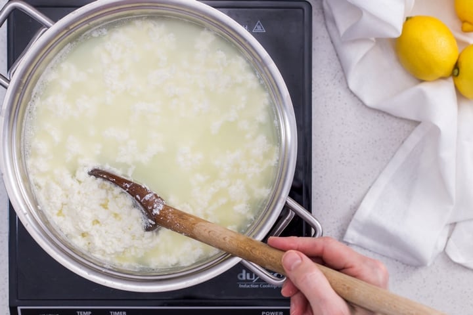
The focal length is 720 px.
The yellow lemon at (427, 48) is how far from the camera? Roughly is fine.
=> 69 centimetres.
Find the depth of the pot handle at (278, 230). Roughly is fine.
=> 70 centimetres.
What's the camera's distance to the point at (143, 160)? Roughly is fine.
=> 68 centimetres.
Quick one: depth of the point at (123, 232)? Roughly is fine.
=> 67 centimetres.
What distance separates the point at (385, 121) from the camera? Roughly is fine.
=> 75 centimetres.
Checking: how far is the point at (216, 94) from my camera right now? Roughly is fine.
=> 68 centimetres.
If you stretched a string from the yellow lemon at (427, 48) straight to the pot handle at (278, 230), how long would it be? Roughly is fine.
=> 22 centimetres.
